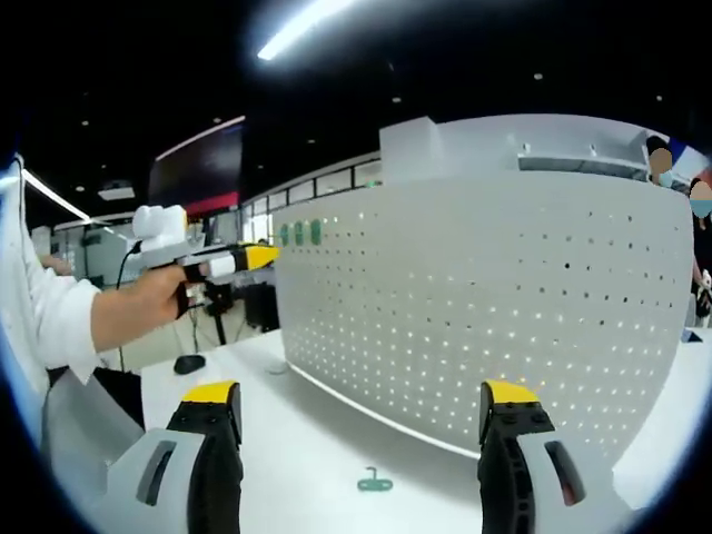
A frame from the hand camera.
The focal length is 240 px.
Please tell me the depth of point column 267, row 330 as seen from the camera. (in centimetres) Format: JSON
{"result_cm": 256}

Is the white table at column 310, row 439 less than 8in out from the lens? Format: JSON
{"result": false}

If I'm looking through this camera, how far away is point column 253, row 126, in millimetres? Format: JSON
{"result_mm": 2542}

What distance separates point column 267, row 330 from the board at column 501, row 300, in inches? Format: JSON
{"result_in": 107}

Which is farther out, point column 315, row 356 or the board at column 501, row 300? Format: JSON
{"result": "point column 315, row 356"}

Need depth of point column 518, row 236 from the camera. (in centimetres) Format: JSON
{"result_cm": 19}

